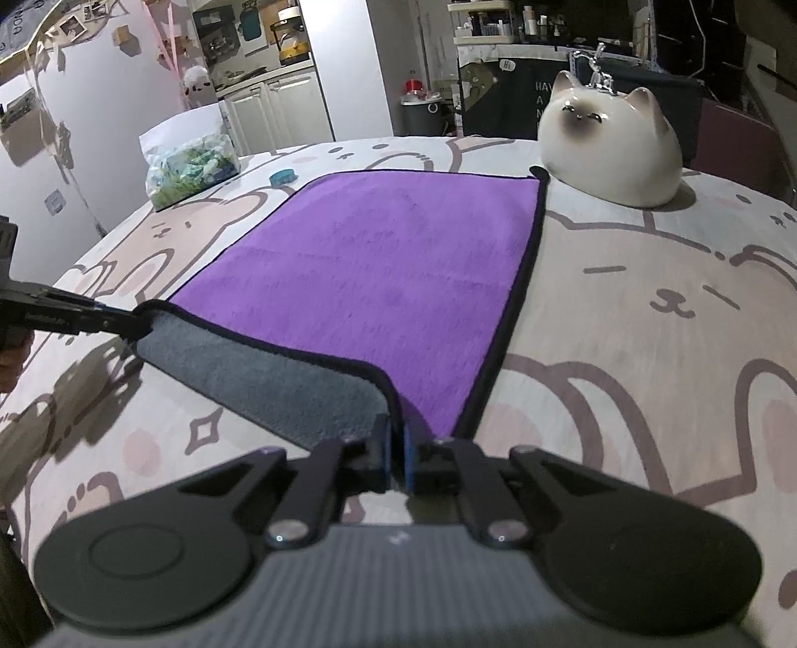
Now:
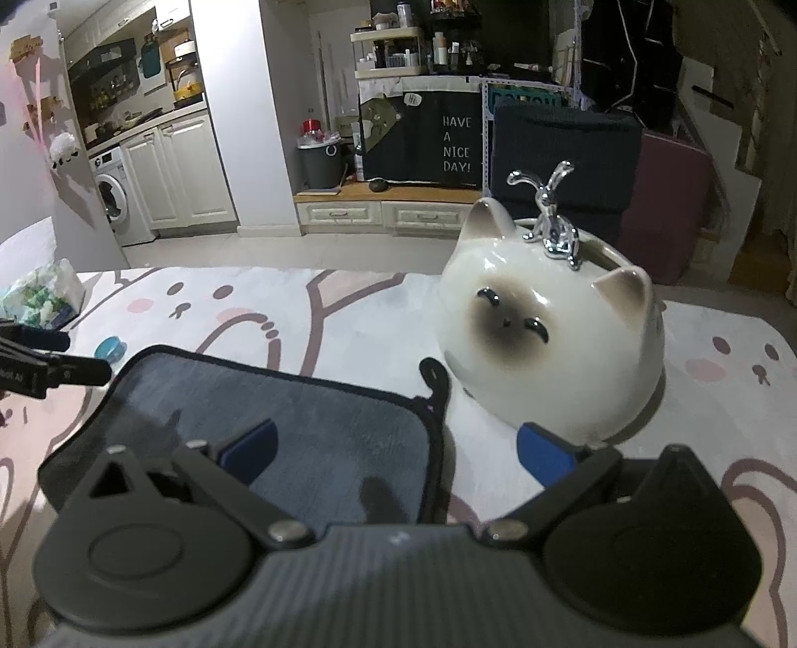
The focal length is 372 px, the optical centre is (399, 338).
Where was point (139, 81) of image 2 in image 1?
[239, 43]
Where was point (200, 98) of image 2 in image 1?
[307, 57]
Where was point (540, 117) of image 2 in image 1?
[615, 73]
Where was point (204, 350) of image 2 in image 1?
[374, 167]
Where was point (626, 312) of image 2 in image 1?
[642, 110]
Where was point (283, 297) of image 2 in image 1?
[430, 146]
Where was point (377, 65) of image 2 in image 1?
[474, 33]
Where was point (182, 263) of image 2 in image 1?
hidden
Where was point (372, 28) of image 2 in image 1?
[467, 1]
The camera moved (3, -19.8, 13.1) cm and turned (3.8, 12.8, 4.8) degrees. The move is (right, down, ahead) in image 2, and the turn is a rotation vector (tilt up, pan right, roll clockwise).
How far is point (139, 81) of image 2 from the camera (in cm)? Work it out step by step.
Same point in image 1: (239, 43)
Lens distortion: too large to triangulate
Depth ≈ 184.0 cm
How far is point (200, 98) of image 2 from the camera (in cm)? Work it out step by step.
Same point in image 1: (307, 57)
Lens distortion: too large to triangulate
Depth ≈ 157.6 cm
